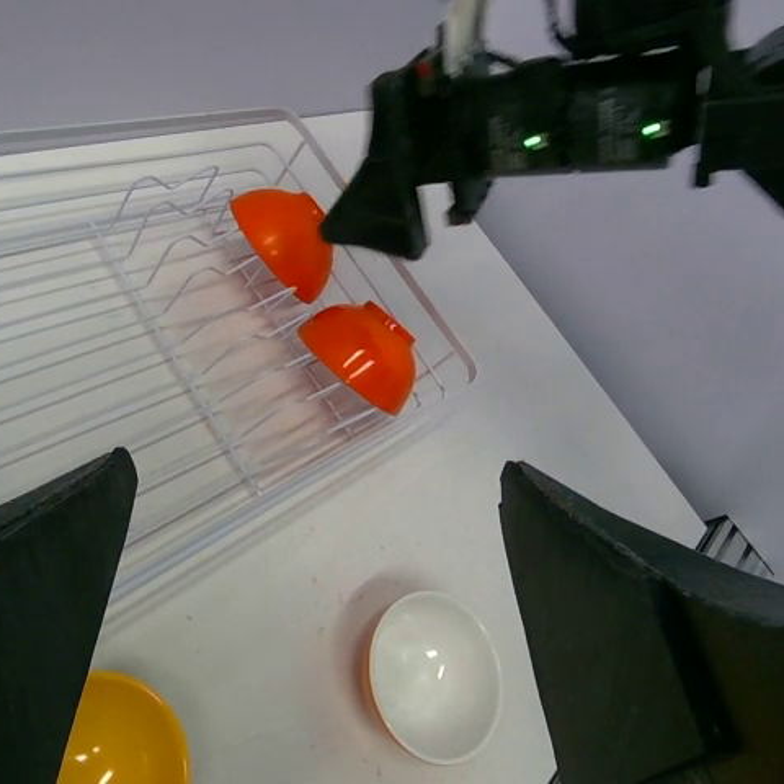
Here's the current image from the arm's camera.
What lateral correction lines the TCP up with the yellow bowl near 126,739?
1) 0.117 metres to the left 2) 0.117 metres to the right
1
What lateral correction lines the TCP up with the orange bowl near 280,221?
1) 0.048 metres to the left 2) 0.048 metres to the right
1
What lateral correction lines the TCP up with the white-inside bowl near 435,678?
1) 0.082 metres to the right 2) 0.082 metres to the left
1
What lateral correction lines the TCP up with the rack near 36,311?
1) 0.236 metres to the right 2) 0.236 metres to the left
2
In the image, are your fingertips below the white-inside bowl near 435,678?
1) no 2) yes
1
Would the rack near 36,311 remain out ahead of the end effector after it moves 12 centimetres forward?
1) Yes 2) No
1
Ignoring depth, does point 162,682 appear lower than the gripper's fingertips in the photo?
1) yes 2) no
1
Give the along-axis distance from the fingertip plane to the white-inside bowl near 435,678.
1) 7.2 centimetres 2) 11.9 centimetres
1
